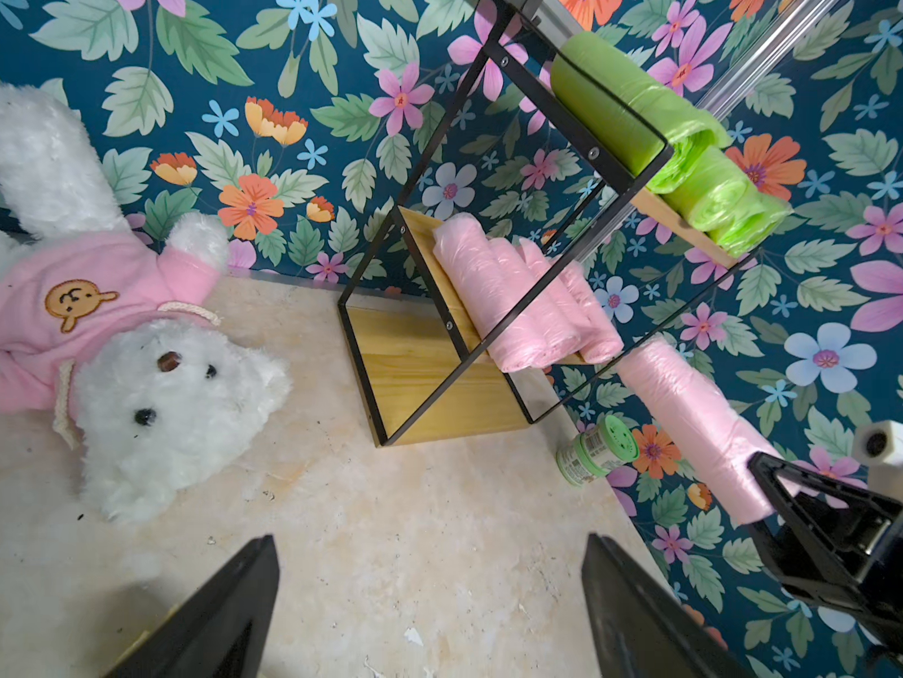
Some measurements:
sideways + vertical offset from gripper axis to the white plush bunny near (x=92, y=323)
0.242 m left, 0.021 m down.
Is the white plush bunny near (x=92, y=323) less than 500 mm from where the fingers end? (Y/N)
Y.
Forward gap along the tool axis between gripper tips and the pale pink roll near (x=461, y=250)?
0.306 m.
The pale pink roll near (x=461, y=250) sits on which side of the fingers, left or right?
Right.
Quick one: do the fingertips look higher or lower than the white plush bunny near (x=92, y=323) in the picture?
Lower.
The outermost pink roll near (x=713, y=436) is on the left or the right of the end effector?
Right.
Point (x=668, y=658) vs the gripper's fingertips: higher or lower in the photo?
Lower.
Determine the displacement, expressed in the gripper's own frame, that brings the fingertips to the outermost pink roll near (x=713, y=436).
0.207 m right, 0.100 m down, 0.161 m forward.
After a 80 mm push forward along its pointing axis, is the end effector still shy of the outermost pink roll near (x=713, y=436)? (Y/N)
Y.
